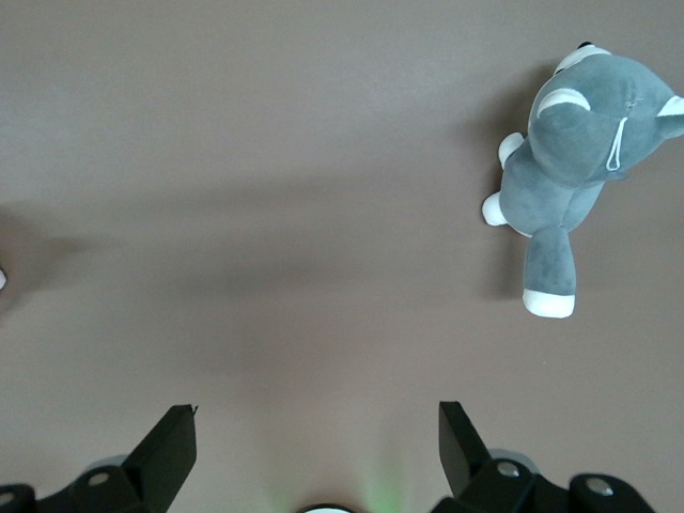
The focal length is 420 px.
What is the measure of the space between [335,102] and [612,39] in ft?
1.05

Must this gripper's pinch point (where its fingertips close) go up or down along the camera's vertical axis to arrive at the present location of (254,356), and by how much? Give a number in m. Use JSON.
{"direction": "down", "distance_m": 0.079}

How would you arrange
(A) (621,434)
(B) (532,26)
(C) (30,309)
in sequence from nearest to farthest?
(B) (532,26), (C) (30,309), (A) (621,434)

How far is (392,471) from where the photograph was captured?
64.6 cm

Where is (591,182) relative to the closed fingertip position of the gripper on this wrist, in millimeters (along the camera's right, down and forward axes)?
(249, -133, 232)

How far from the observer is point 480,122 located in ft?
1.60

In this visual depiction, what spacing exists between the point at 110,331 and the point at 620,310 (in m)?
0.71

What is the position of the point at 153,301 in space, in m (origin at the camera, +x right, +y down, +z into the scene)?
(-0.260, 0.059, 0.560)

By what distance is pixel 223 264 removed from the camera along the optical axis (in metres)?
0.54

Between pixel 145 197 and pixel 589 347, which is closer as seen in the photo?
pixel 145 197

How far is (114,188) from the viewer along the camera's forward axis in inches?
20.23

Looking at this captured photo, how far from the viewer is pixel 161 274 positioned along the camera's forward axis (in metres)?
0.55

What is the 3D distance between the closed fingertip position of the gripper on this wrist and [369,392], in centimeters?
46.2

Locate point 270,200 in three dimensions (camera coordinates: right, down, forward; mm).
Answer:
(-92, -72, 518)

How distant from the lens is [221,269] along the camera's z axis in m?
0.55

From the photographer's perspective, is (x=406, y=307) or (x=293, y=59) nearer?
(x=293, y=59)

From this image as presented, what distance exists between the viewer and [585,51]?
1.287 ft

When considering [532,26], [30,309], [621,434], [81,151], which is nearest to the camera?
[532,26]

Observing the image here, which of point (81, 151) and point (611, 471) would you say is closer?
point (81, 151)

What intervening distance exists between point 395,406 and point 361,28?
0.50 meters

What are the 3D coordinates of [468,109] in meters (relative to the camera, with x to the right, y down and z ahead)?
(0.146, -0.175, 0.485)

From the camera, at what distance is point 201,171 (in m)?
0.51

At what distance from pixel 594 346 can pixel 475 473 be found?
22.33 inches

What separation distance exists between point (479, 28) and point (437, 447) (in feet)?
1.89

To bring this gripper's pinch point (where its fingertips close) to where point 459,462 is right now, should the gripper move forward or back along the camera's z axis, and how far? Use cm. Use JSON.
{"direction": "back", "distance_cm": 4.1}

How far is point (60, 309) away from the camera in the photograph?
1.847 feet

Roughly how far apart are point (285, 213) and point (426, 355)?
10.96 inches
